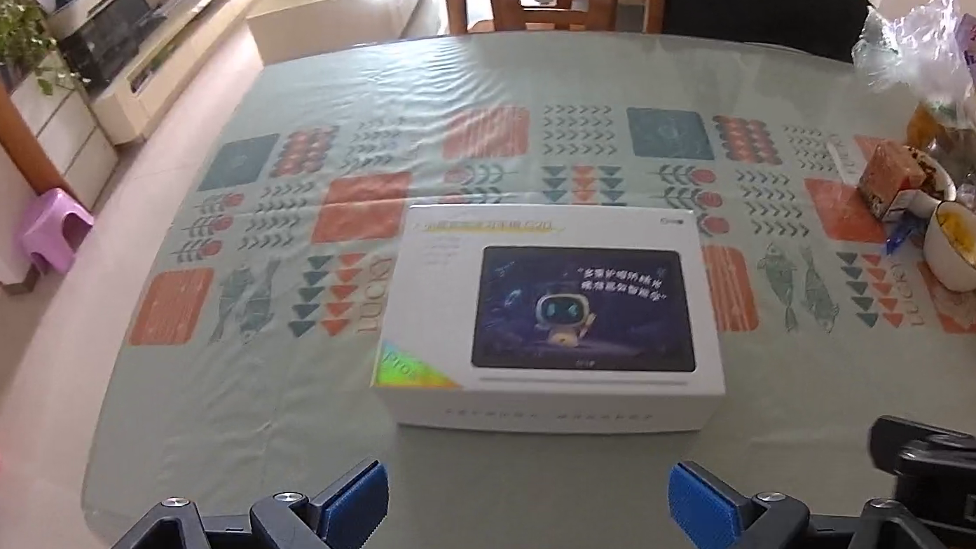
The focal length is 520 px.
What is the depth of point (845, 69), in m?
0.71
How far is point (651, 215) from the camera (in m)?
0.42
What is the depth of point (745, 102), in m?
0.63
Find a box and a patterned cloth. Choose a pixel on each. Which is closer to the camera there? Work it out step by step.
Box: at (524, 316), depth ≈ 37.8 cm
Patterned cloth: at (240, 395), depth ≈ 42.9 cm
Compare the depths: 37.8 < 42.9
Answer: box
